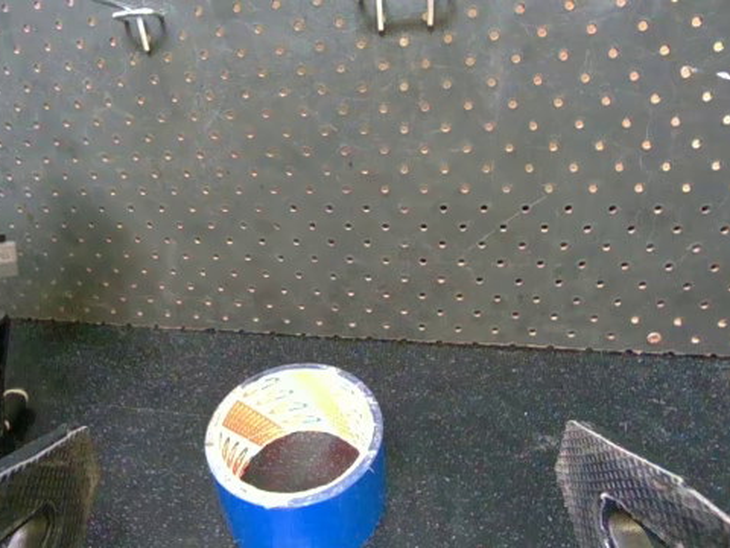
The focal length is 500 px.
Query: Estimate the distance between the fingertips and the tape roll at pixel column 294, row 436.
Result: Roughly 0.220 m.
